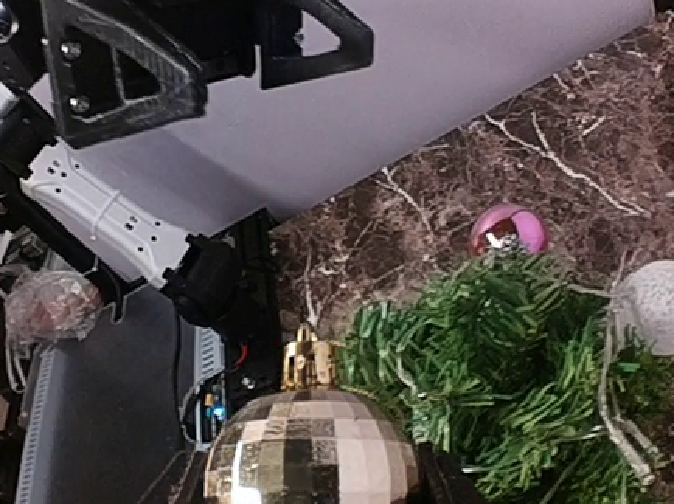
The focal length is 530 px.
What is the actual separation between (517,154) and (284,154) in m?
0.320

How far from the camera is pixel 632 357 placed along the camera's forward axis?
0.203 m

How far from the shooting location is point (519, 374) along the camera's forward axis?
0.738 feet

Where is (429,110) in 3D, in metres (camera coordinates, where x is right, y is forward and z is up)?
(0.133, 0.734, 0.200)

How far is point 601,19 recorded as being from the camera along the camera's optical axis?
684 mm

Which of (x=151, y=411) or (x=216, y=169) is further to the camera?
(x=216, y=169)

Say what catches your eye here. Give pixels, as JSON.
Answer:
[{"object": "thin white cord", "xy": [604, 376]}, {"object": "gold mirror bauble", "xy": [314, 475]}]

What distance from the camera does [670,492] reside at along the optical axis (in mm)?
330

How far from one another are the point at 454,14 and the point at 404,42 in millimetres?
78

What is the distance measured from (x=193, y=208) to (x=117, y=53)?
62.4 centimetres

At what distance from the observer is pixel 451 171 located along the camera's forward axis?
0.665 m

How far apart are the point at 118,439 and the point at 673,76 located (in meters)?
0.865

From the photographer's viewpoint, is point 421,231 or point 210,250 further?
point 421,231

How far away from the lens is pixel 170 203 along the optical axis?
75.8cm

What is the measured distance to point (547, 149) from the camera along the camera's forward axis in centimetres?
60.4

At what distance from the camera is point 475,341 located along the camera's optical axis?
215mm

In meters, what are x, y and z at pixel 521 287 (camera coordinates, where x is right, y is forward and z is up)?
(0.078, 0.218, -0.016)
